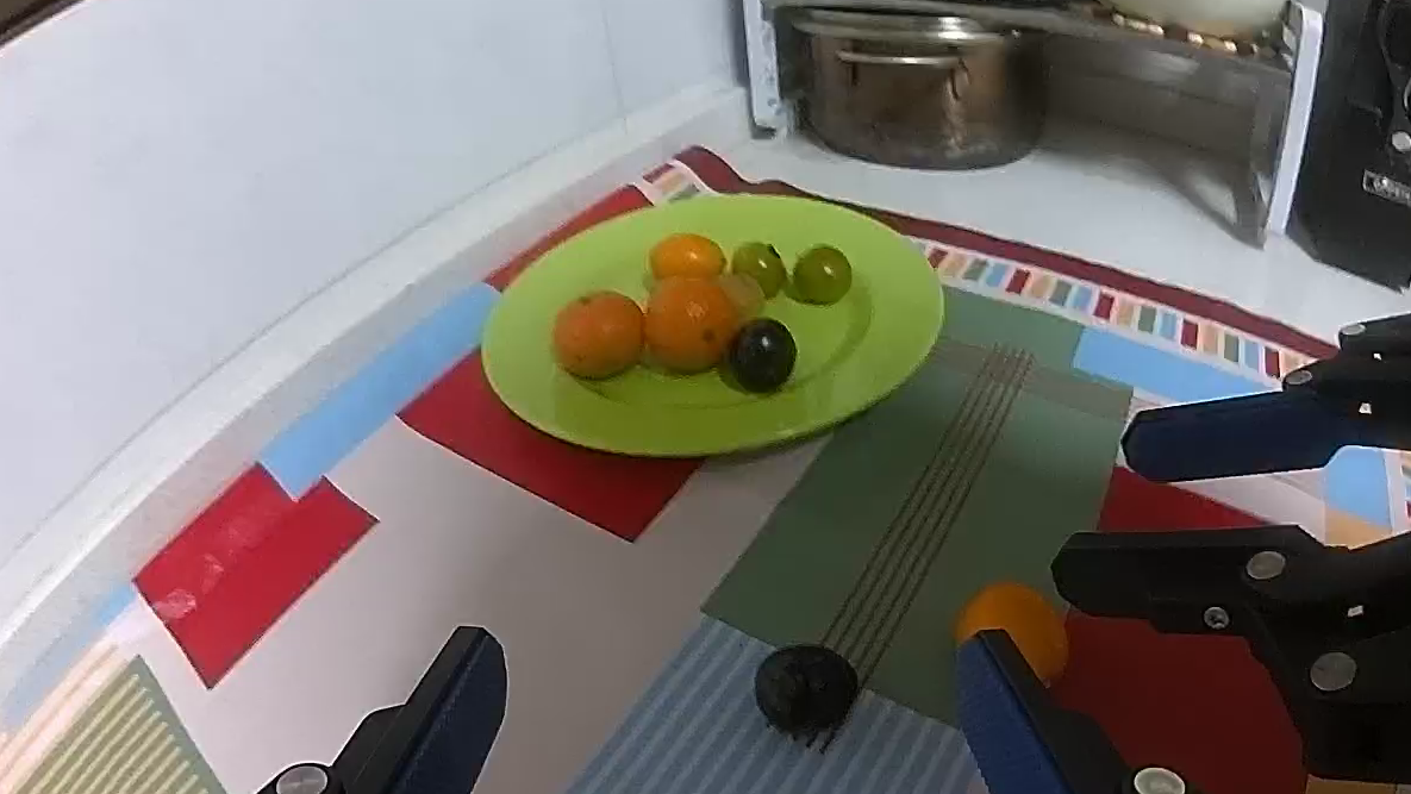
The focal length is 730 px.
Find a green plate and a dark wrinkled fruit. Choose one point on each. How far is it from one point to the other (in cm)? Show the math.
Green plate: pixel (860, 345), depth ≈ 32.0 cm
Dark wrinkled fruit: pixel (761, 356), depth ≈ 29.6 cm
Offset across the image ≈ 4.6 cm
Depth offset = 32.0 - 29.6 = 2.4 cm
Straight-line distance = sqrt(offset across the image^2 + depth offset^2) = sqrt(4.6^2 + 2.4^2) = 5.2 cm
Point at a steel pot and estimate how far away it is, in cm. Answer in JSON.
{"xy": [947, 93], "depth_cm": 43.6}
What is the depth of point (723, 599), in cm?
24.0
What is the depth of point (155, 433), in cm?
25.6
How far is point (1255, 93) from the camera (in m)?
0.459
